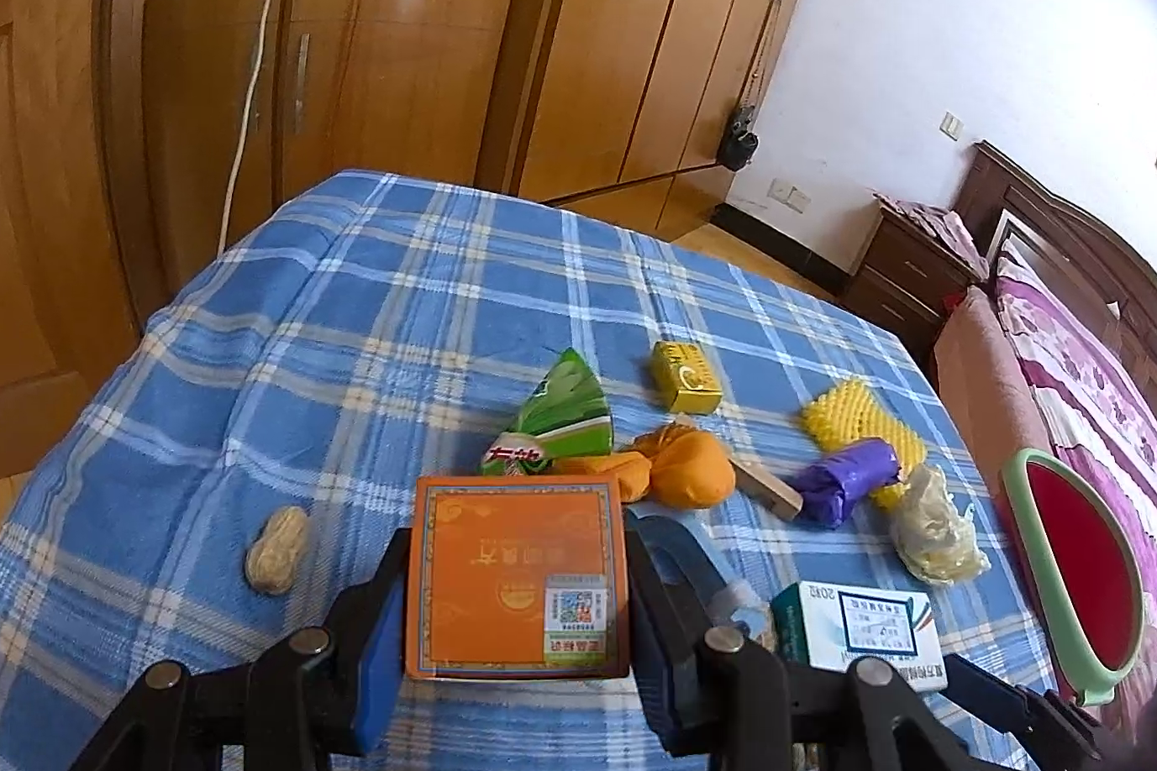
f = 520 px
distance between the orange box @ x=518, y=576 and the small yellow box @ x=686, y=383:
178 mm
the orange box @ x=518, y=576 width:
43 mm
